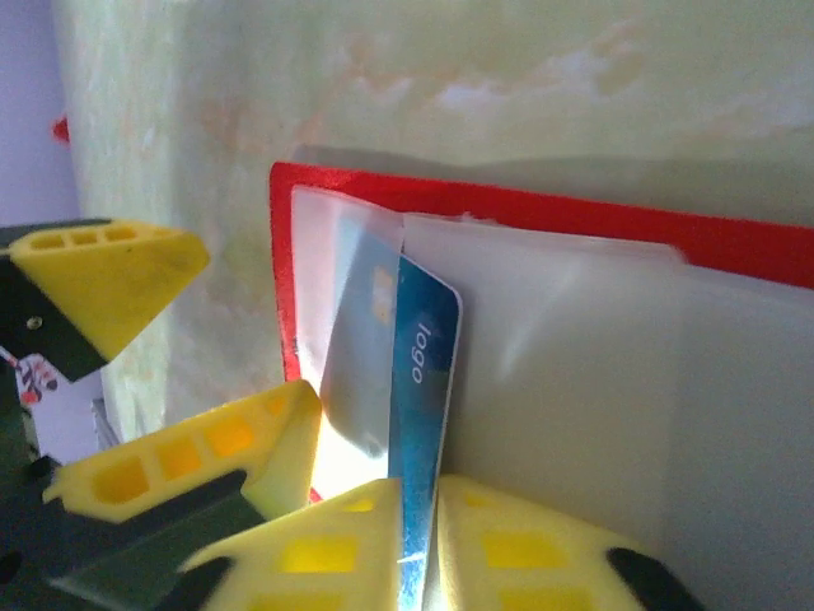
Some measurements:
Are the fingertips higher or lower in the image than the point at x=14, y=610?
Higher.
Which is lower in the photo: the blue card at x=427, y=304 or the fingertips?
The fingertips.
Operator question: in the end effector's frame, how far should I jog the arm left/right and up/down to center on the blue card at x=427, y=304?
0.2 cm right, 3.1 cm up.
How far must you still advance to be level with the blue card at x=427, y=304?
2.1 cm forward.
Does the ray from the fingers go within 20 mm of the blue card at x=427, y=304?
No
